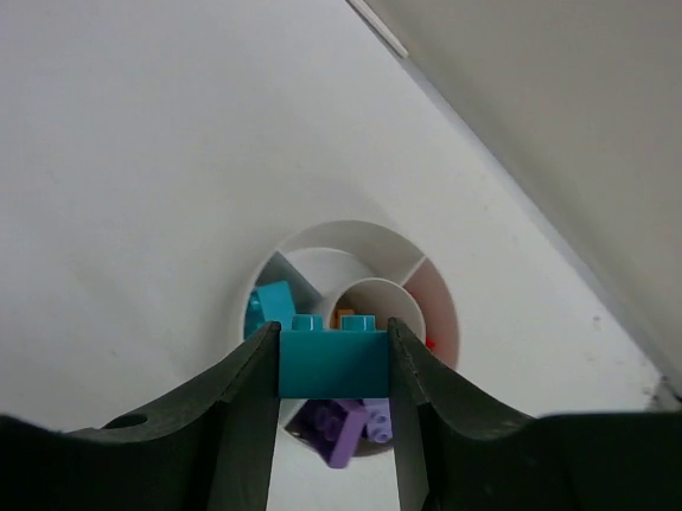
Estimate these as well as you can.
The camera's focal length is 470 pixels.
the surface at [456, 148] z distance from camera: 48 cm
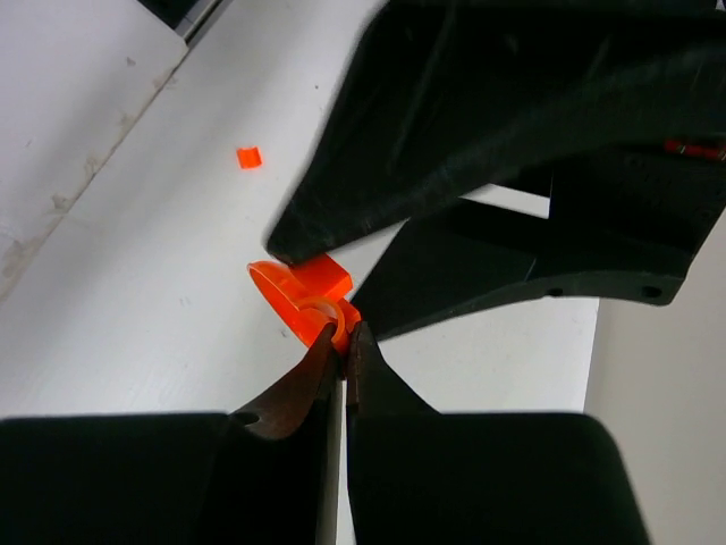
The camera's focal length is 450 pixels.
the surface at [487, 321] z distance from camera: 56 cm
